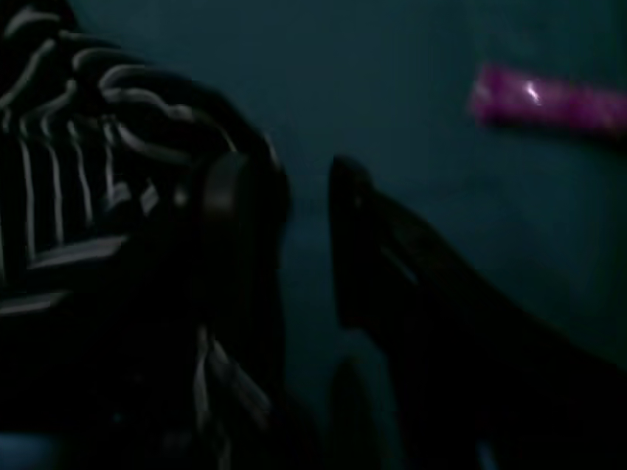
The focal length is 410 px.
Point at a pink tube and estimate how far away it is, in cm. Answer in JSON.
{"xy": [581, 110], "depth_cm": 18.1}
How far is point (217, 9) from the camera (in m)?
0.242
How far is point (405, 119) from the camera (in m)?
0.207
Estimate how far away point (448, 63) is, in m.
0.201
